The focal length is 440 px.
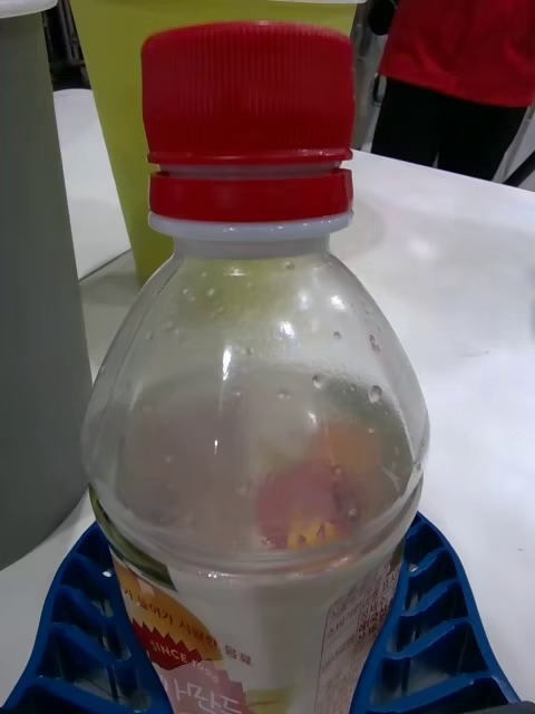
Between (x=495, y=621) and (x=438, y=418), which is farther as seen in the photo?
(x=438, y=418)

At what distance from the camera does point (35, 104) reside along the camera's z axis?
0.137 metres

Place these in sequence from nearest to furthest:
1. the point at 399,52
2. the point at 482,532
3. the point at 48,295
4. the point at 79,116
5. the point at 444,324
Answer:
1. the point at 48,295
2. the point at 482,532
3. the point at 444,324
4. the point at 79,116
5. the point at 399,52

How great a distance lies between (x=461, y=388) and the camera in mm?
351

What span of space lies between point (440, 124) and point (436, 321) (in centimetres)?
115.4

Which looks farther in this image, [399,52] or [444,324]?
[399,52]

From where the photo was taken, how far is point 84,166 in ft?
2.042

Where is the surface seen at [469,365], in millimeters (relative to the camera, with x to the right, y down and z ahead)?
(174, 5, 373)

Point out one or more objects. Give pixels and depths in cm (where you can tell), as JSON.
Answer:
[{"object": "bottle", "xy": [256, 424]}, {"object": "gray bin", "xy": [33, 278], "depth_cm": 15.9}, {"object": "green bin", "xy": [110, 112], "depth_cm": 30.2}]

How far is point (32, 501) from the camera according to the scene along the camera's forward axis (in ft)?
0.690

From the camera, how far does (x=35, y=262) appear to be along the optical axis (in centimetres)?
15.8

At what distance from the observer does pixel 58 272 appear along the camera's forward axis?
174 mm

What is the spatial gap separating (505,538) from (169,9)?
358 mm

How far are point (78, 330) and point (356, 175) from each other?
601mm

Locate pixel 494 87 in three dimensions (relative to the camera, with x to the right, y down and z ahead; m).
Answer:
(0.598, -0.711, 1.135)

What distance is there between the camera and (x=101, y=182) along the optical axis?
0.587m

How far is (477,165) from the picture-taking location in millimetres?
1348

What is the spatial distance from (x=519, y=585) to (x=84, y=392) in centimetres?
25.8
